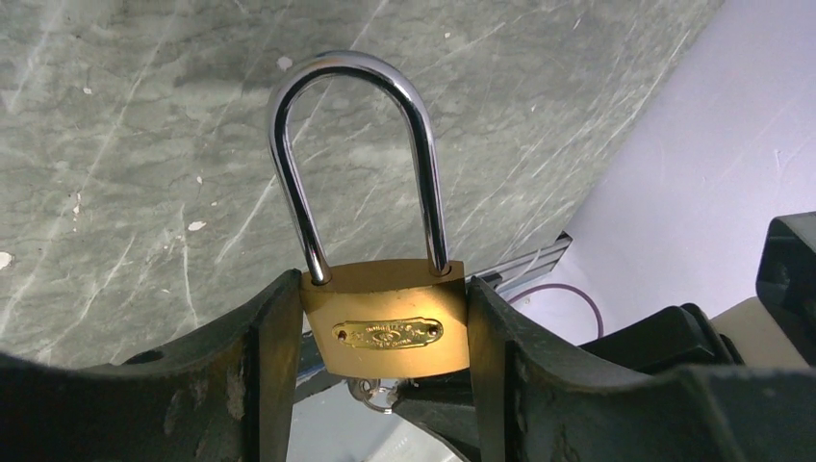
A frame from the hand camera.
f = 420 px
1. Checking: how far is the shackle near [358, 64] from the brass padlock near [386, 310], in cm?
Best guess: 7.5cm.
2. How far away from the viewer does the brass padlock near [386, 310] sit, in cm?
That's 13.6cm.
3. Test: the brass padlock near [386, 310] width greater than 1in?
yes
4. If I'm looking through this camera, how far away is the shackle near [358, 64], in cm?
The depth is 9.9cm.
